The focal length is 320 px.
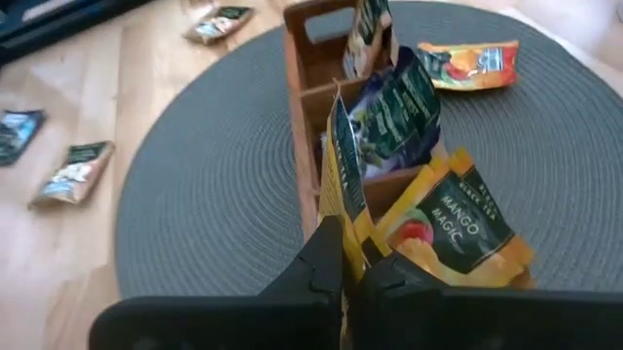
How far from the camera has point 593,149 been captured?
191 millimetres

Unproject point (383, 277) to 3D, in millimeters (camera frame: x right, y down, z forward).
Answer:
(15, 21, 65)

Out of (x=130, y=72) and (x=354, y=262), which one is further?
(x=130, y=72)

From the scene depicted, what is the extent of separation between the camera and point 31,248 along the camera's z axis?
26.0 cm

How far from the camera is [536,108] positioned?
21.6 centimetres

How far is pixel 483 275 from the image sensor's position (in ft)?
0.405

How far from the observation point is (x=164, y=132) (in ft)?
0.970

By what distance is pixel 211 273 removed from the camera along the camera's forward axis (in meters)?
0.207

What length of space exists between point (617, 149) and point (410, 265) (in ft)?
0.672

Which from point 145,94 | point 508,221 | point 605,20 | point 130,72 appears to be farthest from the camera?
point 130,72

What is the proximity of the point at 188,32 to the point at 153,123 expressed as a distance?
14.7 centimetres

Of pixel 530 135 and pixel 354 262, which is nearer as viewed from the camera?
pixel 354 262

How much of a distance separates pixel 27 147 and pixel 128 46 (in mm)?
173

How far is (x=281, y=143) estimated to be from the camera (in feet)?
0.834

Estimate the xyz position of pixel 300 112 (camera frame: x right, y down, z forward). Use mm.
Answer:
(-5, -41, 201)

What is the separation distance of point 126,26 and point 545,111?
51.2 cm

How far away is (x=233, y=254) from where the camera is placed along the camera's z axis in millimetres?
211

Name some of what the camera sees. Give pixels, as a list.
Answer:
- orange-yellow sachet (337, 194)
